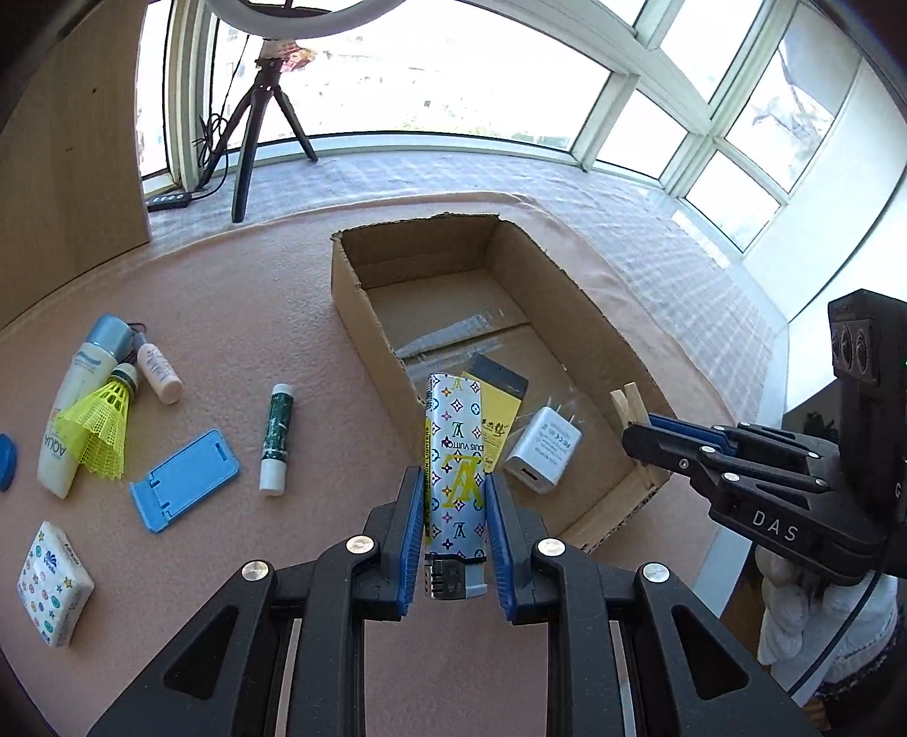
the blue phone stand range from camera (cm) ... 16.2
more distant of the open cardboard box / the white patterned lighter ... open cardboard box
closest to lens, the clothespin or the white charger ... clothespin
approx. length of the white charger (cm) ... 5.3
